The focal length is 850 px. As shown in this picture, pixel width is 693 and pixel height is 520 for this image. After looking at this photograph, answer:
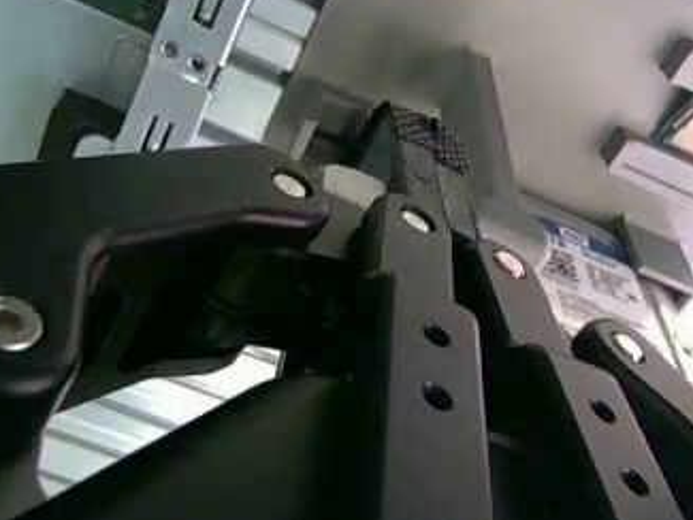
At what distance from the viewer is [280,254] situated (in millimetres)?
108

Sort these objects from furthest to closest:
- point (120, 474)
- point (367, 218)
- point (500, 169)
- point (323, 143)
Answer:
point (323, 143) → point (500, 169) → point (367, 218) → point (120, 474)

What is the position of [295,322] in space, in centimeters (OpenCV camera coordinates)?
(-0.7, 0.8, 11.3)

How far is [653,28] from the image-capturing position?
1.145ft

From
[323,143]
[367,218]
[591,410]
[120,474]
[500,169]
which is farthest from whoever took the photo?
[323,143]

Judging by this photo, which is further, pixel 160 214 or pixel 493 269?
pixel 493 269

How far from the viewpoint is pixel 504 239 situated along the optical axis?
0.249 m

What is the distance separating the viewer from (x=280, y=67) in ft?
1.238

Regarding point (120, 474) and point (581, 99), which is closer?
point (120, 474)

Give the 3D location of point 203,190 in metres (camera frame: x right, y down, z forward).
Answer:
(-0.017, -0.008, 0.102)

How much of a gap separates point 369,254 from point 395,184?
0.032 m

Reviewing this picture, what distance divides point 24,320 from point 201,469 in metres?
0.020

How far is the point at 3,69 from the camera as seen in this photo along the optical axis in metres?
0.211

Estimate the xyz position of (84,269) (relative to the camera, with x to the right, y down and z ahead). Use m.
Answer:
(-0.025, 0.001, 0.082)

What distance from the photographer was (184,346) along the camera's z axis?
10.7cm

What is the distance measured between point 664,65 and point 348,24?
13.6 cm

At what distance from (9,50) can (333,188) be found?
0.122m

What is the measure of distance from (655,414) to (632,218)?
31.3cm

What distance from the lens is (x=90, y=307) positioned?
0.090 m

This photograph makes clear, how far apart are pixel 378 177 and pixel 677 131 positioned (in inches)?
10.45

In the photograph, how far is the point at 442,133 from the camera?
16.0cm

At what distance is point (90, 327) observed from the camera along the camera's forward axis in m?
0.092
